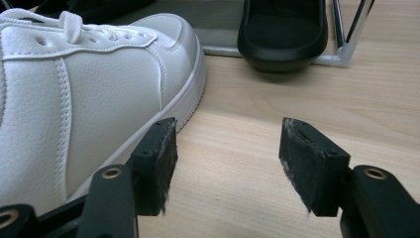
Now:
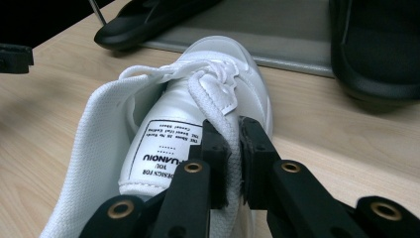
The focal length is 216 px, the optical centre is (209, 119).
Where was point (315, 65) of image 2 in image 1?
[227, 48]
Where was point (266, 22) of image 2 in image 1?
[191, 17]
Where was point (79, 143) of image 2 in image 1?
out of view
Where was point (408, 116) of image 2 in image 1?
[301, 82]
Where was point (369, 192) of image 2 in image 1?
[266, 143]
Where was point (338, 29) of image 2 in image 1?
[243, 14]
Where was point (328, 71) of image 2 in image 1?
[237, 51]
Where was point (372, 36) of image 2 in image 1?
[271, 19]
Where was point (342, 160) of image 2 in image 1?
[245, 120]
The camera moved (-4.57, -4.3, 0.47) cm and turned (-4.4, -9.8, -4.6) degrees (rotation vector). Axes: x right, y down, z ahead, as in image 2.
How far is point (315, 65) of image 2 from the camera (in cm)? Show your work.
Match in image 1: (227, 48)
Lens distortion: small
Corrected for the turn = (227, 48) rotated by (4.4, 9.8, 4.6) degrees = (273, 30)
Parallax in x = 273 - 315 = -42 px
Pixels from centre = 273 - 209 = 64 px
Depth = (focal length × move right - pixels from centre × move ahead) / parallax = (216 × (-4.57) - 64 × 0.47) / (-42) = (-987.12 - 30.08) / (-42) = -1017.2 / (-42) = 24.2 cm
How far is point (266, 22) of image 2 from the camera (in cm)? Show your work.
Match in image 1: (191, 17)
Lens distortion: small
Corrected for the turn = (191, 17) rotated by (4.4, 9.8, 4.6) degrees = (237, -4)
Parallax in x = 237 - 266 = -29 px
Pixels from centre = 237 - 209 = 28 px
Depth = (focal length × move right - pixels from centre × move ahead) / parallax = (216 × (-4.57) - 28 × 0.47) / (-29) = (-987.12 - 13.16) / (-29) = -1000.28 / (-29) = 34.5 cm
